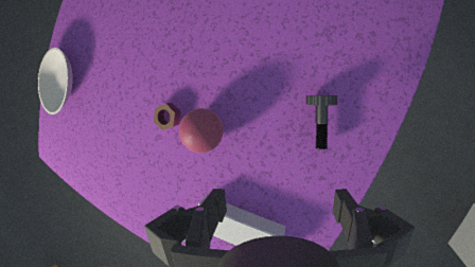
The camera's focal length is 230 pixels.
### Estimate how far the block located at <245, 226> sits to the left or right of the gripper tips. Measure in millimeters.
That's 34 millimeters left.

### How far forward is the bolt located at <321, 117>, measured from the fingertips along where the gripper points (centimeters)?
5.6 centimeters forward.

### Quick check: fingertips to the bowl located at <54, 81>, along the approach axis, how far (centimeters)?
I'd say 10.4 centimeters.

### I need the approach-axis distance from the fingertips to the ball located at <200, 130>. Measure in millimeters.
Roughly 43 millimeters.

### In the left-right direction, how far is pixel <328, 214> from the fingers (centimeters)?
About 5.5 centimeters right, I think.

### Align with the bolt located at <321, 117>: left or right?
The answer is right.

